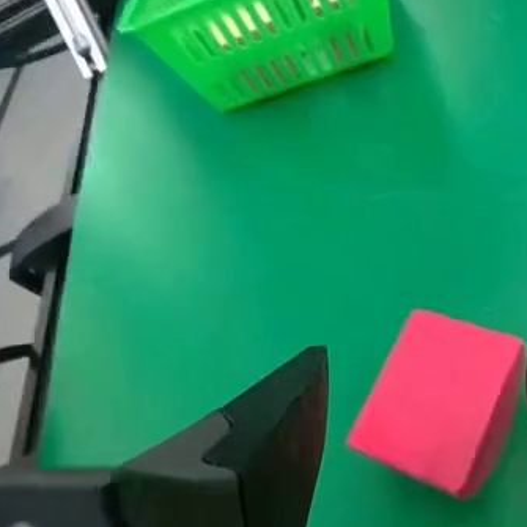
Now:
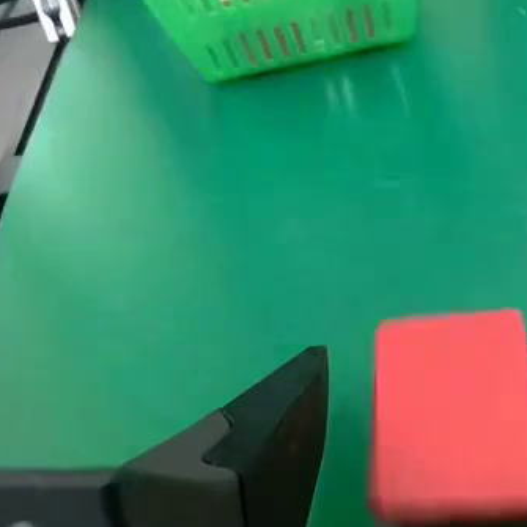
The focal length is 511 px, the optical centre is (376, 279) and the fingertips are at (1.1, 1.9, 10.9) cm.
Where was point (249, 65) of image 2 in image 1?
[253, 95]
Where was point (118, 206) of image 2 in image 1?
[163, 229]
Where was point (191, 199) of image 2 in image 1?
[219, 219]
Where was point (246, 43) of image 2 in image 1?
[247, 77]
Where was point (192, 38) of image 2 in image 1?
[202, 80]
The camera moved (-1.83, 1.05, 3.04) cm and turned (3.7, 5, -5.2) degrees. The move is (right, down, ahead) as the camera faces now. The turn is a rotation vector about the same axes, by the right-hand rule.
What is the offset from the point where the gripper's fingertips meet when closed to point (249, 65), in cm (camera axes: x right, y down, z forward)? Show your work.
Same point in image 1: (253, 95)
Lens distortion: small
Without the rotation = (253, 95) rotated by (-3.7, -5, 5.2) degrees = (224, 115)
Shift in y = 115 − 65 = 50 px
Pixels from centre = 115 − 279 = -164 px
Depth = (focal length × move down − pixels from centre × move ahead) / shift = (511 × 1.05 − (-164) × 3.04) / 50 = (536.55 − (-498.56)) / 50 = 1035.11 / 50 = 20.7 cm
Right of the camera = (x − centre x) × depth / focal length = (249 − 376) × 20.7 / 511 = -5.1 cm
Down from the camera = (y − centre y) × depth / focal length = (65 − 279) × 20.7 / 511 = -8.7 cm
Offset = (right, down, depth) − fingertips = (-5.1, -8.7, 20.7) − (1.1, 1.9, 10.9) = (-6.2, -10.6, 9.8) cm
Between the fingers? no
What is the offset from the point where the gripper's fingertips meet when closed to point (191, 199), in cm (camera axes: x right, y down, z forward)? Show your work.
Same point in image 1: (219, 219)
Lens distortion: small
Without the rotation = (219, 219) rotated by (-3.7, -5, 5.2) degrees = (175, 235)
Shift in y = 235 − 199 = 36 px
Pixels from centre = 235 − 279 = -44 px
Depth = (focal length × move down − pixels from centre × move ahead) / shift = (511 × 1.05 − (-44) × 3.04) / 36 = (536.55 − (-133.76)) / 36 = 670.31 / 36 = 18.6 cm
Right of the camera = (x − centre x) × depth / focal length = (191 − 376) × 18.6 / 511 = -6.7 cm
Down from the camera = (y − centre y) × depth / focal length = (199 − 279) × 18.6 / 511 = -2.9 cm
Offset = (right, down, depth) − fingertips = (-6.7, -2.9, 18.6) − (1.1, 1.9, 10.9) = (-7.8, -4.8, 7.7) cm
Between the fingers? no
